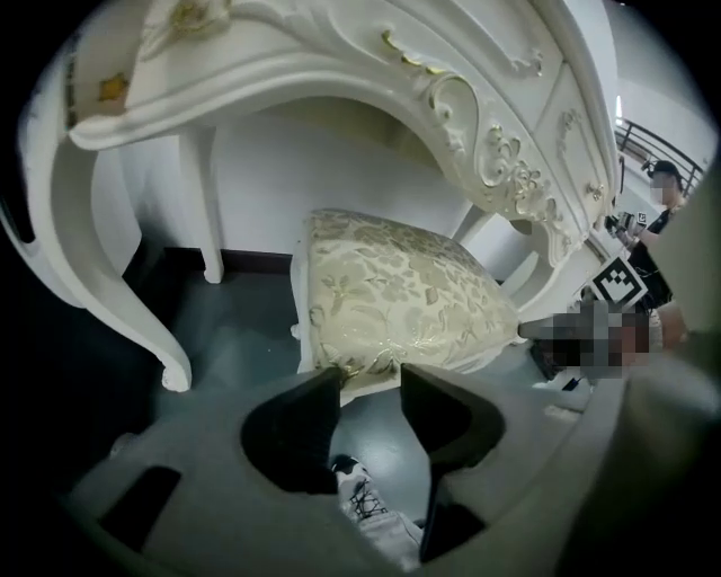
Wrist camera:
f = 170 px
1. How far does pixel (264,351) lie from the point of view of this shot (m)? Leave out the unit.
0.442
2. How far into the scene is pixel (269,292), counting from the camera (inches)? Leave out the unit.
22.8
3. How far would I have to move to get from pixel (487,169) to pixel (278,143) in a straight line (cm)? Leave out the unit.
47.8
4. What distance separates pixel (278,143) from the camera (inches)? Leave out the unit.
13.2
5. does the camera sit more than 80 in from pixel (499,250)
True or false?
false
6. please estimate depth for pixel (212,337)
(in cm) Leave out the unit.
39.7
